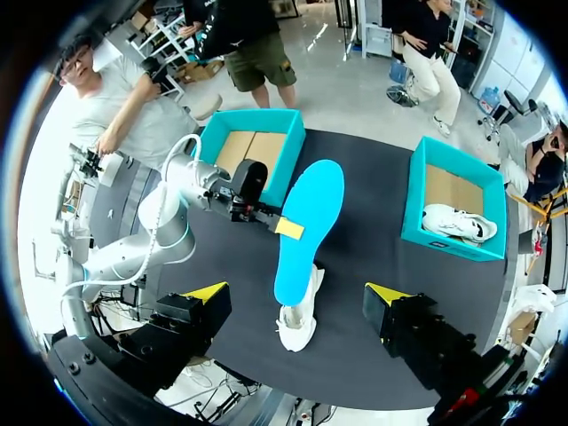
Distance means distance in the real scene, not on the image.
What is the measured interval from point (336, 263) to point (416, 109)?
6.393 feet

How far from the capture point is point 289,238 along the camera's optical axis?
0.983ft

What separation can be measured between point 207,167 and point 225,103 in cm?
227.7

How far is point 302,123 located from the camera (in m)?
0.58

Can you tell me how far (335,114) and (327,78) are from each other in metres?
0.66

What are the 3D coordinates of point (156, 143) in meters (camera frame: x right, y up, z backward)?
(-0.692, 0.368, -0.663)

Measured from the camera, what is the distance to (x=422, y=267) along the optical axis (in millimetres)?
475

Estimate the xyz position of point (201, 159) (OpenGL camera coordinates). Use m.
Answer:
(-0.378, 0.233, -0.638)

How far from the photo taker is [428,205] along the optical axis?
0.47m

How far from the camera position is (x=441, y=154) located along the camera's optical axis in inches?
18.00

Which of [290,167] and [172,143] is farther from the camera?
[172,143]

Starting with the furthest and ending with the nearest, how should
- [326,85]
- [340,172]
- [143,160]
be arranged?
[326,85] > [143,160] > [340,172]

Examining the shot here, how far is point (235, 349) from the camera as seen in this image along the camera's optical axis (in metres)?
0.53

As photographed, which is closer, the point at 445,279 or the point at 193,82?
the point at 445,279

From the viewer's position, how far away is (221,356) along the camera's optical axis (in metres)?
0.53

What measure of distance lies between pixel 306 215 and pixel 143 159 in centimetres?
94.6

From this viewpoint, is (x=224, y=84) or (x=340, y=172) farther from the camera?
(x=224, y=84)

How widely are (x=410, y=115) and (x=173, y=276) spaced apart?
2273 millimetres

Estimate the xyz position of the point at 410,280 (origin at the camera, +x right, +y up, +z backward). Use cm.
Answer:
(34.6, -18.9, -47.7)

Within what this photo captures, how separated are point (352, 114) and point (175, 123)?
152.8cm

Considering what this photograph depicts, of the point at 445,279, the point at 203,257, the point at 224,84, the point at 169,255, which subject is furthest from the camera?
the point at 224,84

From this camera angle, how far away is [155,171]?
861 mm

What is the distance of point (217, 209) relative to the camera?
0.31m
